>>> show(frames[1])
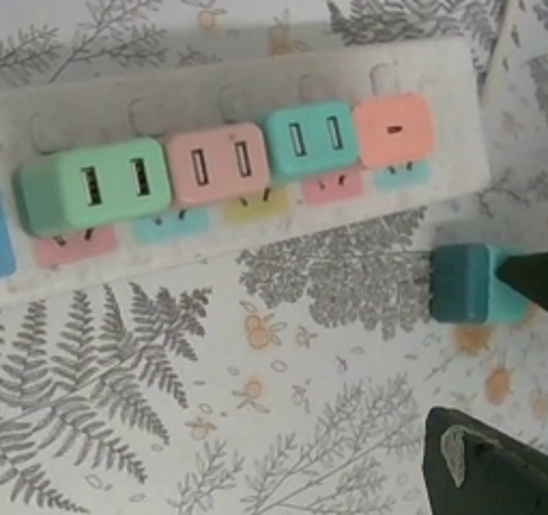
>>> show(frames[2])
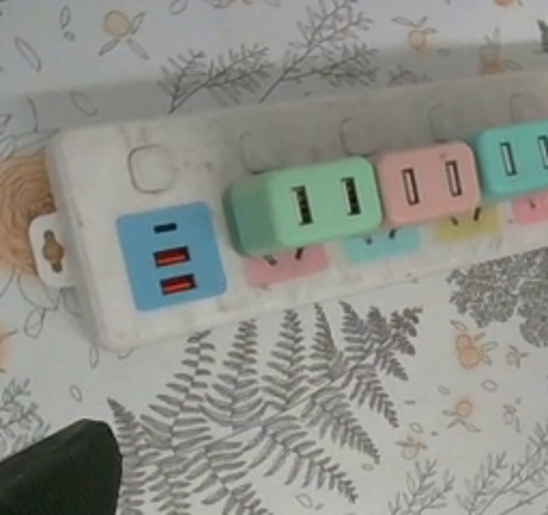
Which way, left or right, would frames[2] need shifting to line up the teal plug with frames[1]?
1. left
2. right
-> 1. left
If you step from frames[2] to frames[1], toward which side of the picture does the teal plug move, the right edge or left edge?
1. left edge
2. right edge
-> 1. left edge
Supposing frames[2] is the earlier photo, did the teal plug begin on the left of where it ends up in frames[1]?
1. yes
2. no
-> 2. no
